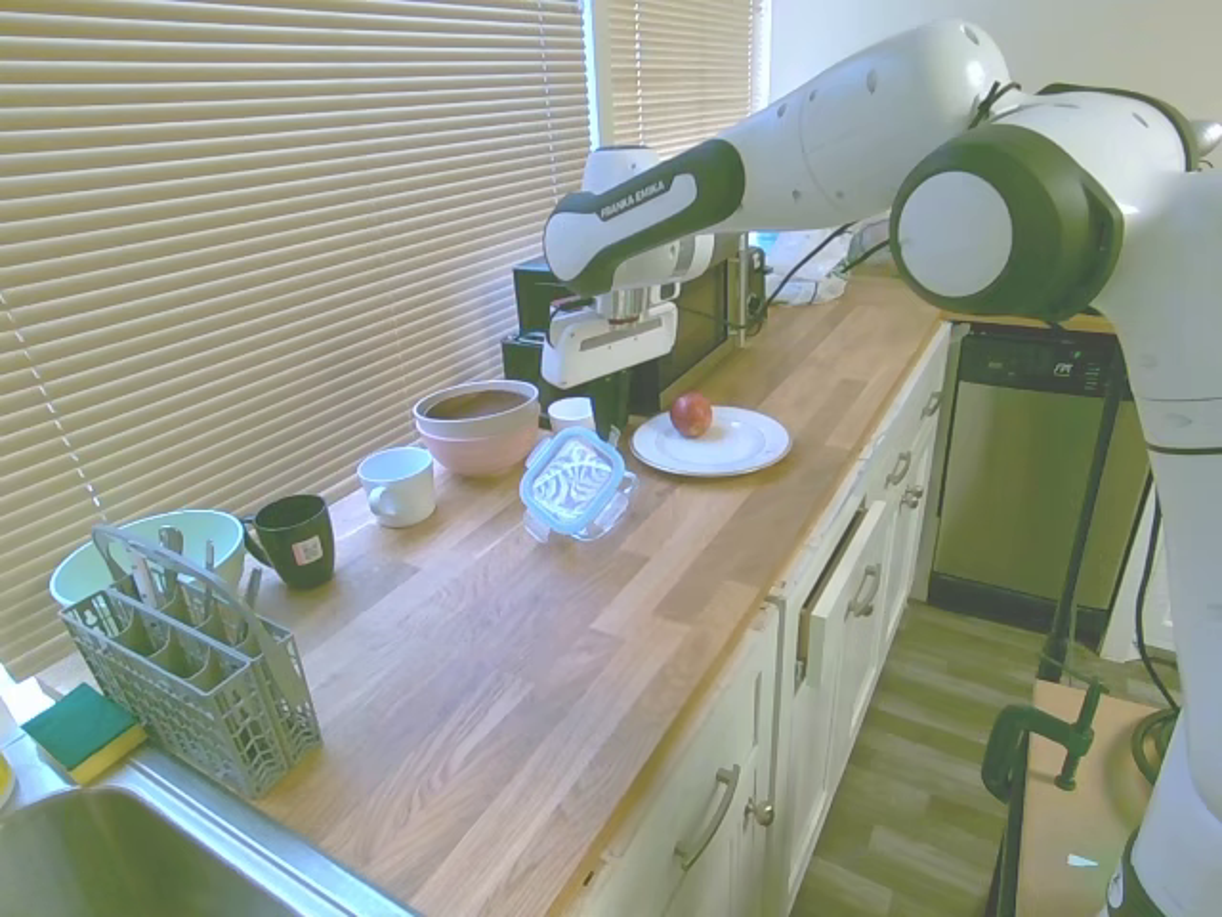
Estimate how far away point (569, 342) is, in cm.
84.0
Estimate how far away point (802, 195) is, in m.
0.556
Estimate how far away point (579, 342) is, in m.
0.850
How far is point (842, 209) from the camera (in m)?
0.554
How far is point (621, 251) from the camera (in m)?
0.664
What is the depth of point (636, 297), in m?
0.852
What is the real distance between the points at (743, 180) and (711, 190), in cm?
2.5
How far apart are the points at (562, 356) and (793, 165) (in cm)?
36.3
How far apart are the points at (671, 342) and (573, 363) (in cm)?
16.7
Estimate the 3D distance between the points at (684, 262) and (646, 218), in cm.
12.8
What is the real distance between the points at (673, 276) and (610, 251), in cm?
11.0
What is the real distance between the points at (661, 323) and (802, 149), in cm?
41.8
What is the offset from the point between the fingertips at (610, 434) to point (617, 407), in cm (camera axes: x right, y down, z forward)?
1.0, -3.3, -2.6
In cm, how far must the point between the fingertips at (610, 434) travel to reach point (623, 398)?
5.4
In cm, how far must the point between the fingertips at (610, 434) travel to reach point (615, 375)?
8.8
